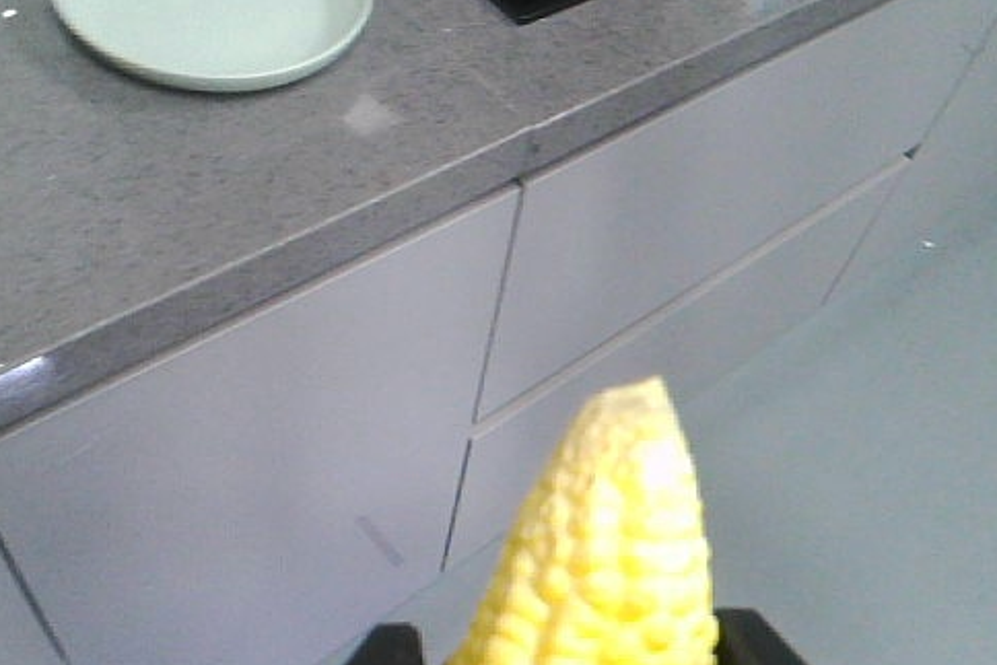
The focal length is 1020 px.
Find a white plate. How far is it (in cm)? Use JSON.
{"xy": [221, 36], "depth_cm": 67.1}
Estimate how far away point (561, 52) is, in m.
0.738
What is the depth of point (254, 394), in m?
0.686
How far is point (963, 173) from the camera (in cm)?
172.9
